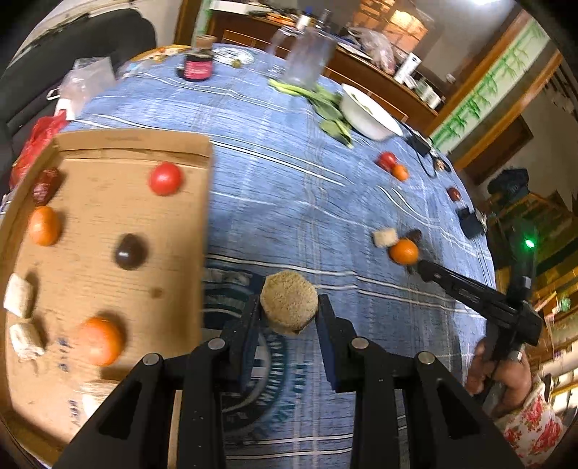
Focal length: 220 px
The camera's distance to the round tan fruit at (x=289, y=302) comes out to 11 centimetres.
Comparing the cardboard tray at (x=108, y=144) with the spot at pixel (x=315, y=158), the object at greater depth is the spot at pixel (x=315, y=158).
Looking through the camera, the spot at pixel (x=471, y=190) is about 291 centimetres away.
